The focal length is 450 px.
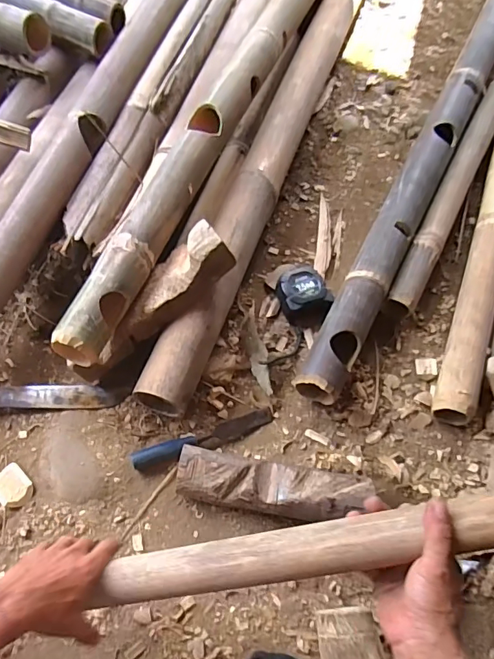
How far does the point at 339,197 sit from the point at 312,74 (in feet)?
0.79

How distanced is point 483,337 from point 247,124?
0.58m

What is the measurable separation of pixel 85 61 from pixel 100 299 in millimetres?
591

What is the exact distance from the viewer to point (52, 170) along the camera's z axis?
0.75m

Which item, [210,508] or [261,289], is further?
[261,289]

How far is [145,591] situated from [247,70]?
0.83 meters

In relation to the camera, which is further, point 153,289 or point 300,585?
point 153,289

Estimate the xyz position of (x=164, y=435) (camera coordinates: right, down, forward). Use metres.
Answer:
(-0.130, 0.168, 0.675)

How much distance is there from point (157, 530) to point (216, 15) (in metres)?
0.97

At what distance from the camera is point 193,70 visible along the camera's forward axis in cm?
95.4

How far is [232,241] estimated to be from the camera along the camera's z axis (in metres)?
0.75

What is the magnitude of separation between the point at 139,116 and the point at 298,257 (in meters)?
0.38

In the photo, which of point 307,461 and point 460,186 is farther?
point 460,186

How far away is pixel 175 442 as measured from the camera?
643 millimetres

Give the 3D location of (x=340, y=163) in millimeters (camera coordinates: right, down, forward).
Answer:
(176, -314, 982)

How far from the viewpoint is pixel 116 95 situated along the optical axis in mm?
865

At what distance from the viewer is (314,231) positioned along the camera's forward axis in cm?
89.7

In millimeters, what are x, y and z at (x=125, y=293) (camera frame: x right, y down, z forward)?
(-177, -46, 645)

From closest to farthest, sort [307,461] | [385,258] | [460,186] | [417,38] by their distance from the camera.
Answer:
[307,461]
[385,258]
[460,186]
[417,38]

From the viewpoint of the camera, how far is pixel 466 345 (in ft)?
2.39

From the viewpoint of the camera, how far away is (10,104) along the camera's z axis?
2.830 feet

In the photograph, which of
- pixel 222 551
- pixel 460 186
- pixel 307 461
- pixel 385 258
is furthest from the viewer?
pixel 460 186

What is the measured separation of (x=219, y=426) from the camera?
27.10 inches
